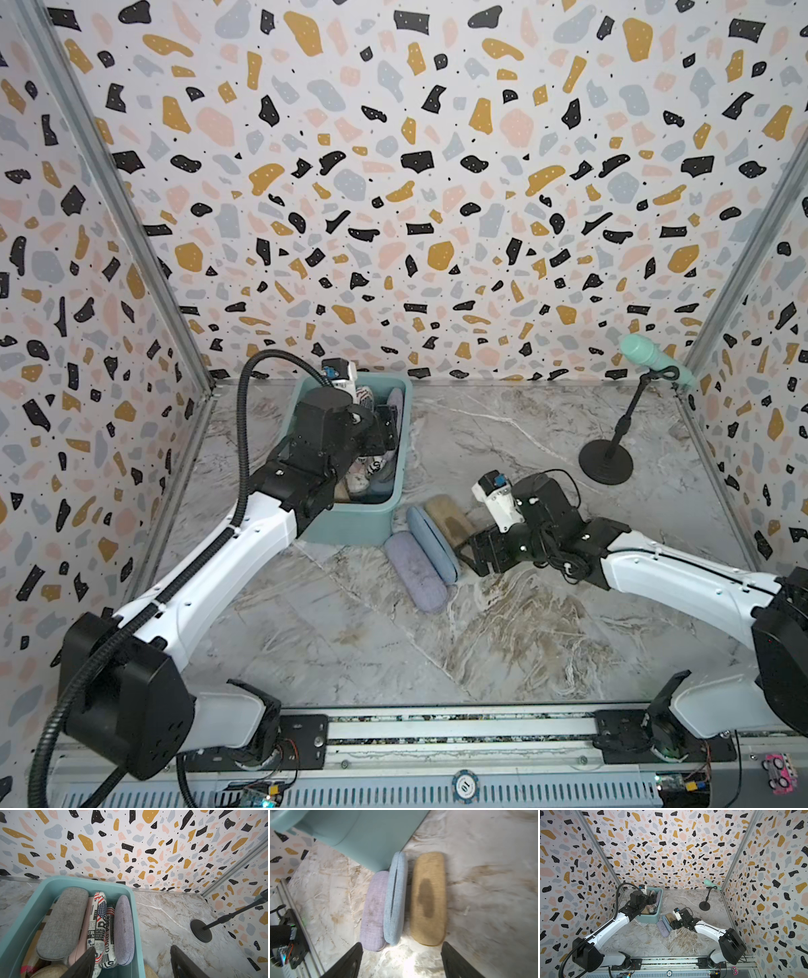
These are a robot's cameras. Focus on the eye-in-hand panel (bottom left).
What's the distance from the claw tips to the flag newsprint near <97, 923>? ~13.7 cm
